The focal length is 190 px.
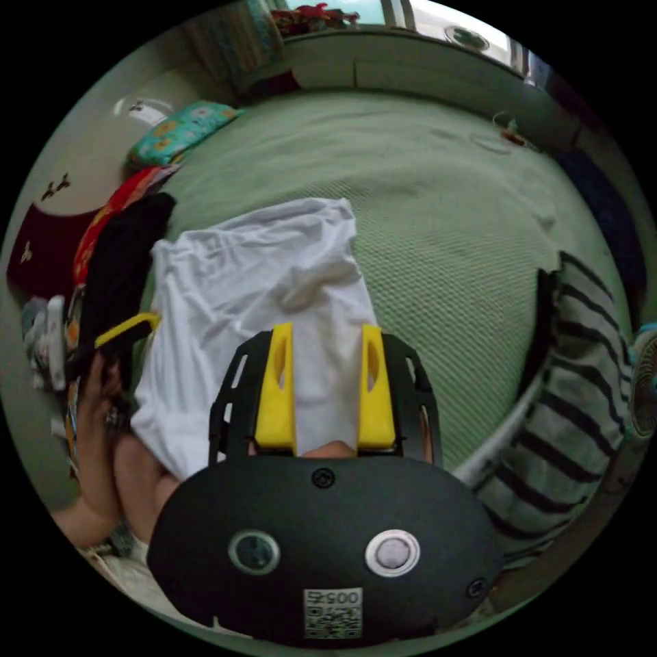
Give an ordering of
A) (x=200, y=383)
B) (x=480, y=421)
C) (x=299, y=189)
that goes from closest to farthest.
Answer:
(x=480, y=421), (x=200, y=383), (x=299, y=189)

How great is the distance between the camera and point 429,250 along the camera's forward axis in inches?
7.89

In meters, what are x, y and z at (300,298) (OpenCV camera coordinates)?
(-0.034, -0.039, 0.209)

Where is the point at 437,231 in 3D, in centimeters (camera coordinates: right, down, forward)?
(13.9, -13.1, 20.5)

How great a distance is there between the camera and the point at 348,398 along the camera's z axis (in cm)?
17.5

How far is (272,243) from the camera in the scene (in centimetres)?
22.6

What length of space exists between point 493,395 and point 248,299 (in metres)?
0.300

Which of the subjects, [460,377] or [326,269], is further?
[326,269]

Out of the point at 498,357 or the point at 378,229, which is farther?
the point at 378,229

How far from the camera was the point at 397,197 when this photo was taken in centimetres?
22.8

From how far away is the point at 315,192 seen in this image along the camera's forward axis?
24.7 cm

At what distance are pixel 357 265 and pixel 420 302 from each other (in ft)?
0.261

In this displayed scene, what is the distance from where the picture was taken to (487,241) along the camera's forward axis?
19.0cm

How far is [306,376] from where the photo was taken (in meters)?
0.189

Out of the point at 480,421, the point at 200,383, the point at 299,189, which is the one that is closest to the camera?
the point at 480,421

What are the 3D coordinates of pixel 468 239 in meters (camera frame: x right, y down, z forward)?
(0.182, -0.123, 0.195)

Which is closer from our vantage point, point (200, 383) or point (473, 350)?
point (473, 350)

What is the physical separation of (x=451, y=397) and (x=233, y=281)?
0.957ft

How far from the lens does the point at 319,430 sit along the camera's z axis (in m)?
0.174

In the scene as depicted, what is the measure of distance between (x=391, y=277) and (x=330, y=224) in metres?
0.109

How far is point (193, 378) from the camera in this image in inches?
8.45

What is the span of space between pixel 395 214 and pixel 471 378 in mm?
222

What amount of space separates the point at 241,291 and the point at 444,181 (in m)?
0.370
